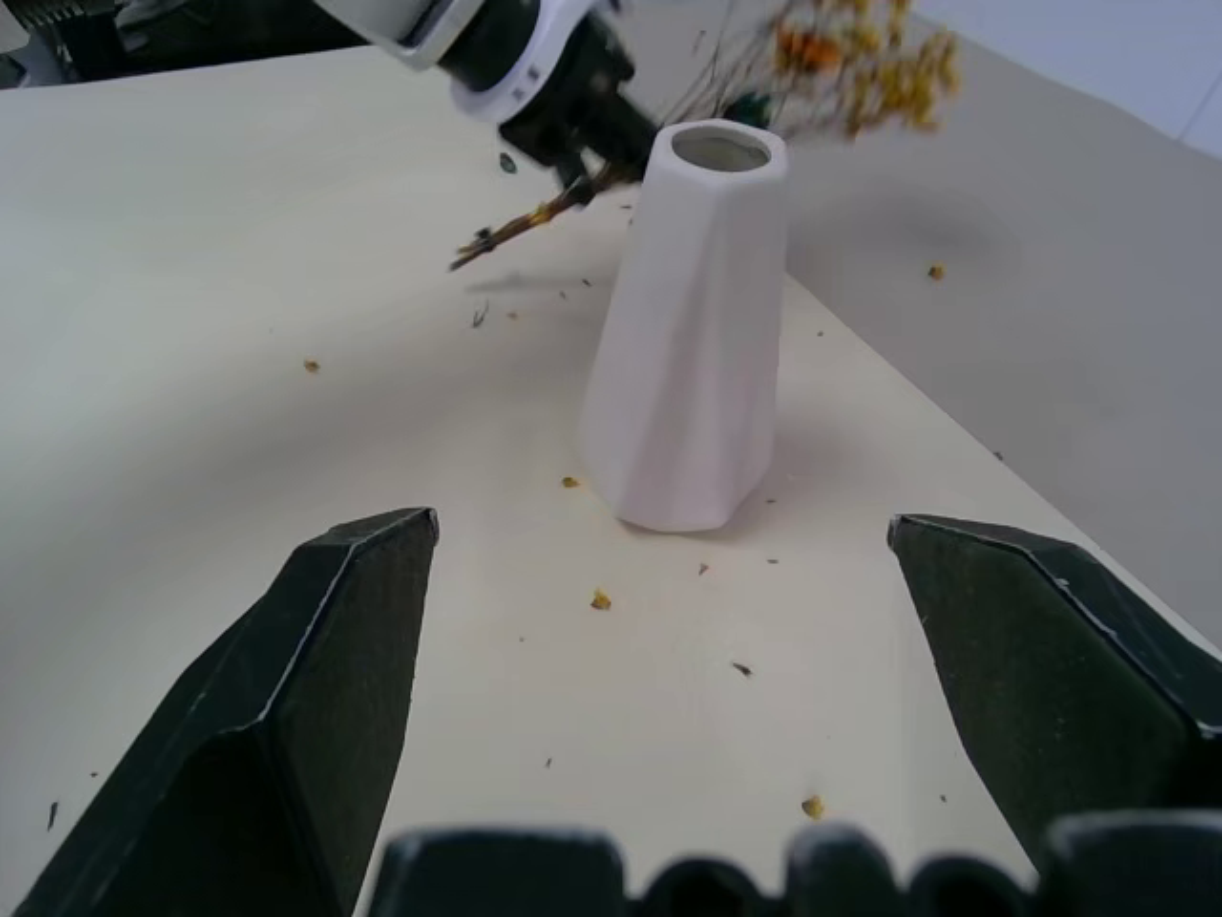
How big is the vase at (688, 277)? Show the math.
Real size ≈ 14.8 cm
Opposite edges: (669, 531), (700, 123)
Size in pixels = √((700 - 669)² + (531 - 123)²) = 409 px
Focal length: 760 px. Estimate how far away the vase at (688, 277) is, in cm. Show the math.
Depth = focal length · real size / size in pixels = 760 · 14.8 / 409 = 27.5 cm
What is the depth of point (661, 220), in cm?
22.9
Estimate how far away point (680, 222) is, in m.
0.225
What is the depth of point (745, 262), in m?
0.232
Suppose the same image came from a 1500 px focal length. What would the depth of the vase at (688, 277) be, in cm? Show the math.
Depth = focal length · real size / size in pixels = 1500 · 14.8 / 409 = 54.3 cm
